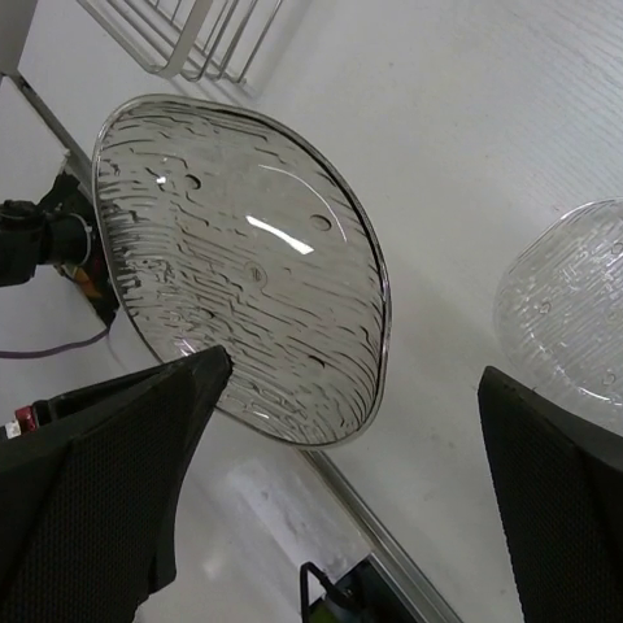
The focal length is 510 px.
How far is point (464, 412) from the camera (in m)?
0.41
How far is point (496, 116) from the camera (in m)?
0.38
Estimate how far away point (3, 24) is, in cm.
70.0
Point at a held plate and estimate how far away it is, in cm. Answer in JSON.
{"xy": [243, 257], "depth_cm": 21.4}
